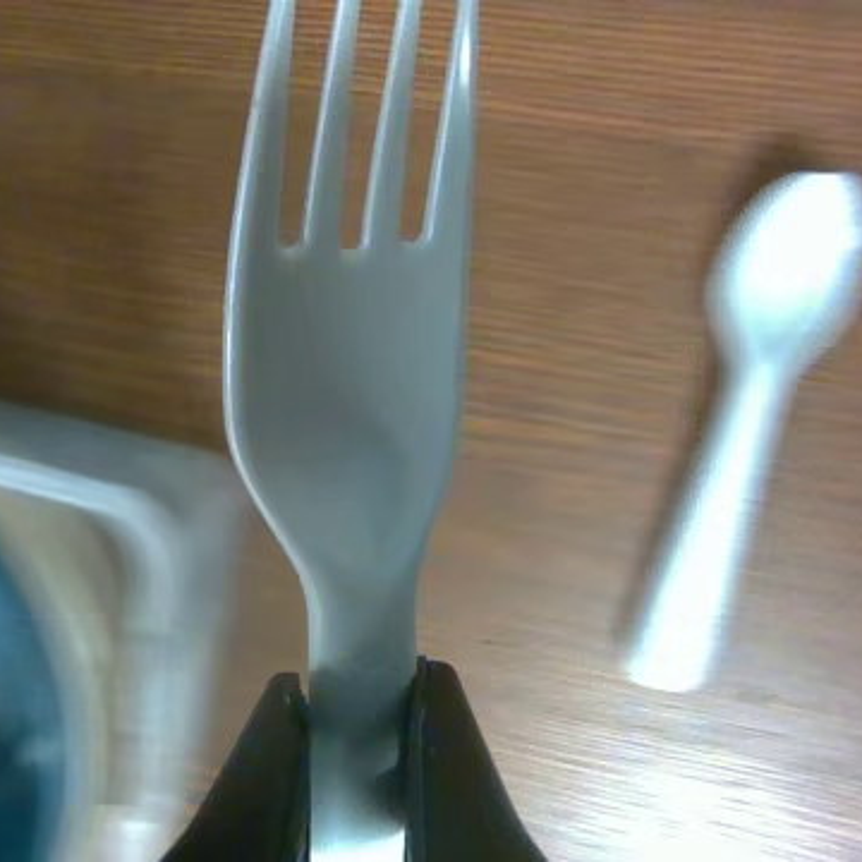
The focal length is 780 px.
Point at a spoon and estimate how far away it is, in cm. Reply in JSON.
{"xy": [793, 262], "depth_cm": 22.0}
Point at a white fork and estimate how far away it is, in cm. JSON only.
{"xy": [334, 408], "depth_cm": 8.7}
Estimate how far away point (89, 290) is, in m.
0.27
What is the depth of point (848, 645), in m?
0.24
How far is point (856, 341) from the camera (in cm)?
22.8
